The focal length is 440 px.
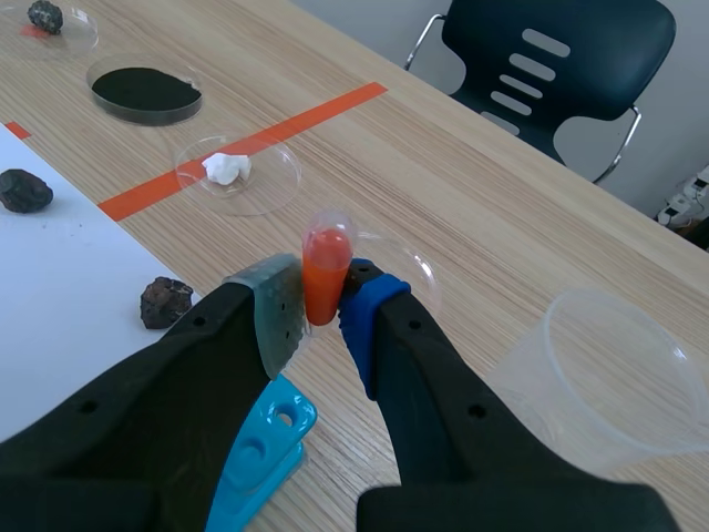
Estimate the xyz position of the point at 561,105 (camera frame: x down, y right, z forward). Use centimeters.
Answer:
(-36.8, 46.5, 100.2)

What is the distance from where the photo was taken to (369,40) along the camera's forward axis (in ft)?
3.791

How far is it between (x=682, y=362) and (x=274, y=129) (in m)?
0.331

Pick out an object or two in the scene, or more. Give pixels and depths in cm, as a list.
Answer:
- orange bulb (324, 278): 10.3 cm

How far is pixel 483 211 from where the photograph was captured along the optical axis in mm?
382

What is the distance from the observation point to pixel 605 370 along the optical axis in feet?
0.664

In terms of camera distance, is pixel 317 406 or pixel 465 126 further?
pixel 465 126

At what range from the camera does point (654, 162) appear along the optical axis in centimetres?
144.5

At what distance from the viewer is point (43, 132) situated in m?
0.305

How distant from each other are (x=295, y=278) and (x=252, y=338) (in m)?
0.020

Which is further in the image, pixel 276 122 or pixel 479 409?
pixel 276 122

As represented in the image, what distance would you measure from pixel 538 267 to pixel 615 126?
1.245 metres

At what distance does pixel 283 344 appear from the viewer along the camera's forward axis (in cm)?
11.0

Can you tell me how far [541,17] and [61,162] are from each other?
0.957 meters

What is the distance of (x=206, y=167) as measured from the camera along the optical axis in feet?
1.027

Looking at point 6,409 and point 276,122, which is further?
point 276,122

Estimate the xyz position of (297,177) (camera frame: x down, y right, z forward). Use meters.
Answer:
(-0.068, -0.051, 0.345)

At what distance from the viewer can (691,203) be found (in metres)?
1.463
